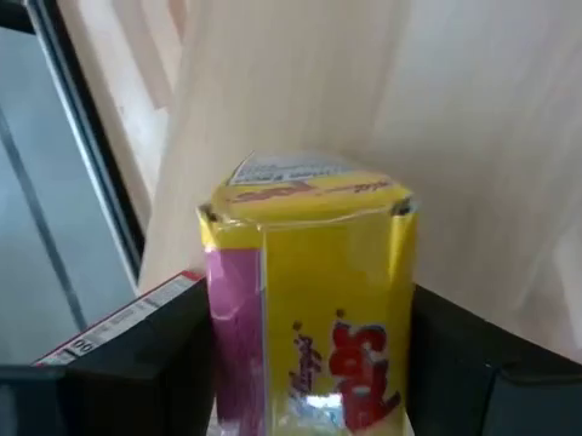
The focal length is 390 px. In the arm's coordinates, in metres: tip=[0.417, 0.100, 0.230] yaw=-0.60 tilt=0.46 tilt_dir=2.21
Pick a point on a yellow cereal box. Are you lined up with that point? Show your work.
Yellow cereal box: pixel (308, 302)
Spot straight below the gripper: (307, 289)
Error right in the picture ≈ 0.013 m
Error up in the picture ≈ 0.011 m, ignoring height (the point only appears below the landing spot because of the viewpoint)
Picture right, in the arm's axes = (cos(yaw), sin(yaw)) = (cos(-0.60), sin(-0.60)) = (0.825, -0.565)
Picture up, in the arm's axes = (-sin(yaw), cos(yaw)) = (0.565, 0.825)
Move = error right × picture right + error up × picture up = 0.013 × (0.825, -0.565) + 0.011 × (0.565, 0.825) = (0.017, 0.002) m
Target = tip + move = (0.417, 0.100) + (0.017, 0.002) = (0.434, 0.102) m
Length of the move = √(0.017² + 0.002²) = 0.017 m
Lined up (within 0.02 m)? 0.017 < 0.02, so yes
